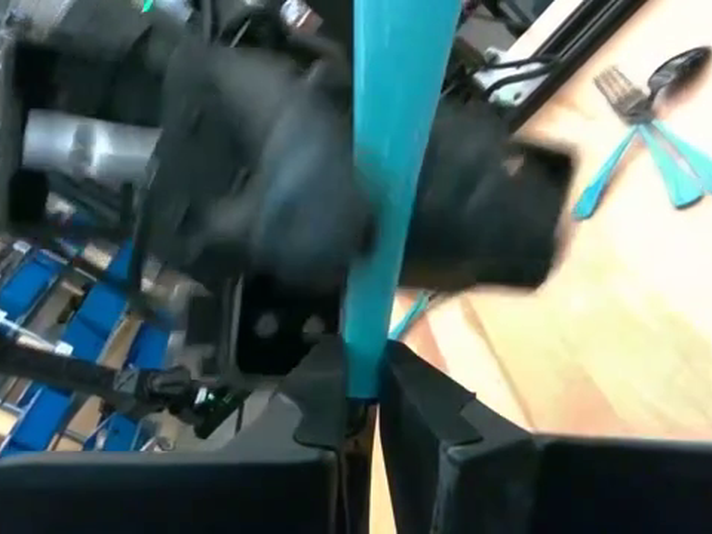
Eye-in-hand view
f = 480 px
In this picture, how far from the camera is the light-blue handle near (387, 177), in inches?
3.1

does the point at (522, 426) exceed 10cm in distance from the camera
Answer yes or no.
yes

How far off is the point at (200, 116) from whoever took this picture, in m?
0.119

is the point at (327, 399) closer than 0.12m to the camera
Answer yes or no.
yes

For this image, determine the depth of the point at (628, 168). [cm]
40.2

